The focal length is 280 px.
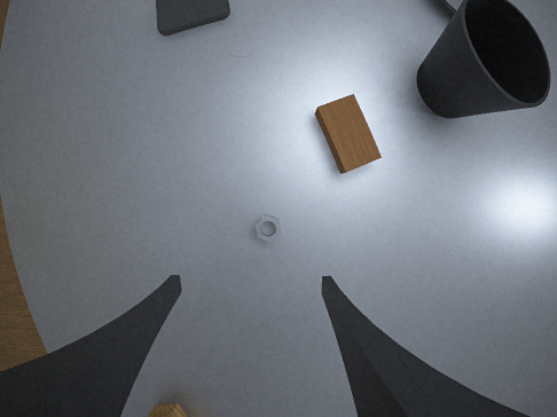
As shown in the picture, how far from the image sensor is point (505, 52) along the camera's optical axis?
0.523ft

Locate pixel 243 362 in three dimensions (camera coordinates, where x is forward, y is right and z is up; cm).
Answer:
(24.4, -3.2, -14.8)

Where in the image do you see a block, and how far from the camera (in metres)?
(347,133), 0.209 metres

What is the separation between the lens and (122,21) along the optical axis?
22.1 centimetres

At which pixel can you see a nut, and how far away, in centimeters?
[264, 235], 22.5 centimeters

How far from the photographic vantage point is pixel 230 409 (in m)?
0.248

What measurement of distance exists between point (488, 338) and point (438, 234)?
161mm

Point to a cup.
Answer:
(501,54)

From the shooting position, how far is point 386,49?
0.223 meters

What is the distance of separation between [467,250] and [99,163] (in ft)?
1.207

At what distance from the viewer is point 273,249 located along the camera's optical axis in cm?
23.6

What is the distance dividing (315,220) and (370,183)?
0.057m

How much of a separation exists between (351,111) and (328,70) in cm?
5.0

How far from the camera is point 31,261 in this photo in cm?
23.9

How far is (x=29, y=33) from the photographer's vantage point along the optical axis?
220 mm

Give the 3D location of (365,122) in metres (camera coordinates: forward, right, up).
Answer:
(0.209, 0.068, 0.067)

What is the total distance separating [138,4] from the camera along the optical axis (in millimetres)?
220
